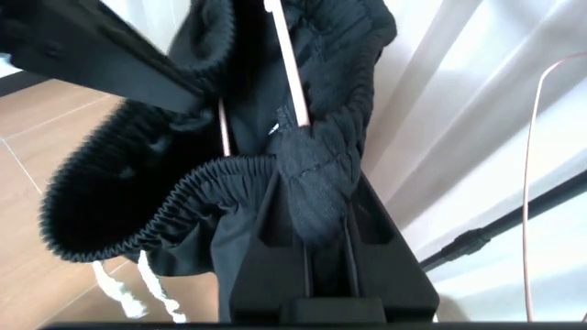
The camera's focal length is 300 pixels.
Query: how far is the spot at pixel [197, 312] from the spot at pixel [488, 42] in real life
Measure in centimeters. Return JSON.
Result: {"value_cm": 113.7}
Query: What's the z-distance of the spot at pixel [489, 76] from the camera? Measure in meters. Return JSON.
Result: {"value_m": 0.564}
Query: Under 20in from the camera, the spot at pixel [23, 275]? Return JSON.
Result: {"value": false}
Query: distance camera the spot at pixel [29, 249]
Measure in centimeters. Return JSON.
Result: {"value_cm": 99.4}
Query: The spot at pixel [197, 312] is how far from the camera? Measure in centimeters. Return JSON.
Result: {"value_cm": 103.5}
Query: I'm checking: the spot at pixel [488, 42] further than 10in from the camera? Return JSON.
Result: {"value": true}
